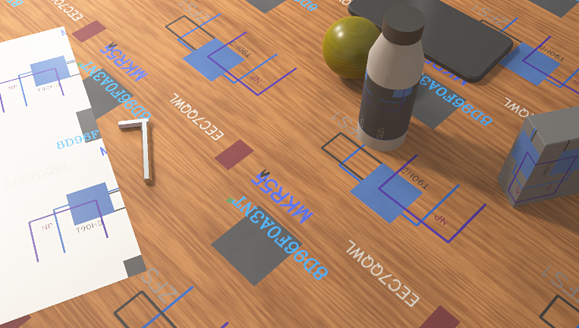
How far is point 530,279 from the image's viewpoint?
483mm

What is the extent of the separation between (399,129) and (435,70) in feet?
0.369

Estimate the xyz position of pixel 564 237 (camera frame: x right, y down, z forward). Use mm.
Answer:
(217, 58, 505)

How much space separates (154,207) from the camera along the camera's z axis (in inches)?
20.29

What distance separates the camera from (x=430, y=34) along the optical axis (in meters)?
0.633

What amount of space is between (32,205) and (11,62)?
172 mm

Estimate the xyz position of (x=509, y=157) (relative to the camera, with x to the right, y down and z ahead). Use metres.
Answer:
(0.175, -0.005, 0.509)

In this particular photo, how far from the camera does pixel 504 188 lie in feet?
1.730

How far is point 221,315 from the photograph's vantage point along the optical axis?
0.461 metres

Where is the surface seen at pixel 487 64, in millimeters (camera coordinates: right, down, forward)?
(188, -94, 608)

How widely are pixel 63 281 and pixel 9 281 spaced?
1.56 inches

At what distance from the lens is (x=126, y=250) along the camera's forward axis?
0.491 m

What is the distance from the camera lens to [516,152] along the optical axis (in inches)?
19.57

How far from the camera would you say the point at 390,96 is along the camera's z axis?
0.499 metres

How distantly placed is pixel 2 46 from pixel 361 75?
350mm

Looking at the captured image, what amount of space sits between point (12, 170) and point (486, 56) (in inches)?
17.39

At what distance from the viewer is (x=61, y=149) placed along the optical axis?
0.548 meters

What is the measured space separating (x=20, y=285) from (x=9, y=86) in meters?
0.210
